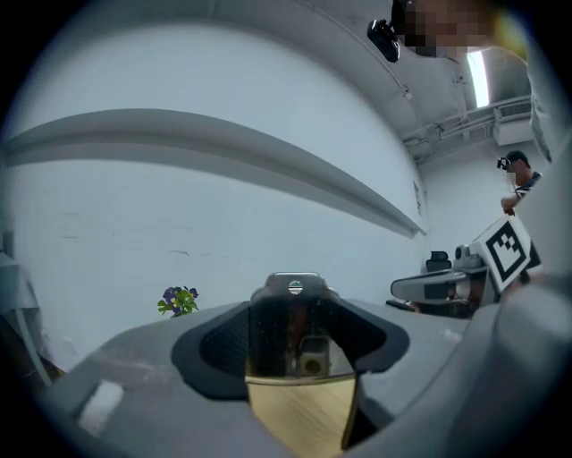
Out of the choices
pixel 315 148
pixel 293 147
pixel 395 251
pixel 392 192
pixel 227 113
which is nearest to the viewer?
pixel 227 113

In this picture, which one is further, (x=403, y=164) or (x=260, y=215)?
(x=403, y=164)

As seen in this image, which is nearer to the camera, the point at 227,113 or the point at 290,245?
the point at 227,113

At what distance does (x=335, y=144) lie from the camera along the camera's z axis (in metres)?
0.66

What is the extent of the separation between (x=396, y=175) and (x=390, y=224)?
51.3cm

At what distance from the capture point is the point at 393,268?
122.8cm

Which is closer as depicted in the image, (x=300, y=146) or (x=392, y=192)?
(x=300, y=146)

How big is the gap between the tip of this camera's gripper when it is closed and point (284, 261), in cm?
53.1

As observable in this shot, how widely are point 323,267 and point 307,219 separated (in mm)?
294

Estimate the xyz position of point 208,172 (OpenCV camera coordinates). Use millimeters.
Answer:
(-331, -247, 489)

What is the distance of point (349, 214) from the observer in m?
0.89

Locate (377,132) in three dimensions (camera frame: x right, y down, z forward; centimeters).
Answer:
(90.7, -100.5, 104.4)

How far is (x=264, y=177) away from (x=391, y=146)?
1.62 meters

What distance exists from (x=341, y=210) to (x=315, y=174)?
0.987 ft

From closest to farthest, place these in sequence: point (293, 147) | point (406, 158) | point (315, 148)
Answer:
point (293, 147) < point (315, 148) < point (406, 158)

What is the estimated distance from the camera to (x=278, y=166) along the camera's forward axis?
64.3 centimetres

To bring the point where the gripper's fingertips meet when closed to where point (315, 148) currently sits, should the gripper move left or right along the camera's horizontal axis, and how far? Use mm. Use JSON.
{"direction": "right", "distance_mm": 118}

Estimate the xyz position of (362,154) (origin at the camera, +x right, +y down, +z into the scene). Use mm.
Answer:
(513, -536, 793)

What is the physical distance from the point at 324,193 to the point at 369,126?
3.104ft

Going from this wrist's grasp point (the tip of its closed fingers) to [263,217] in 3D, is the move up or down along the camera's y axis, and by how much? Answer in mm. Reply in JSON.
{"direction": "up", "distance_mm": 114}

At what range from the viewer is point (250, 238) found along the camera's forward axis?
564 mm

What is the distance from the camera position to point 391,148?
1.20 m

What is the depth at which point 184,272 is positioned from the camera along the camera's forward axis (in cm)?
43.0

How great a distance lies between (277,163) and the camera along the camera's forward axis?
2.089 ft

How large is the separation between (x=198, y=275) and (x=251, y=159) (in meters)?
0.55

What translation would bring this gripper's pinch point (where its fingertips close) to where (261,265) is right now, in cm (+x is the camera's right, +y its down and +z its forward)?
(-12.6, 9.6, 46.9)

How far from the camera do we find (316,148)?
58.0 centimetres
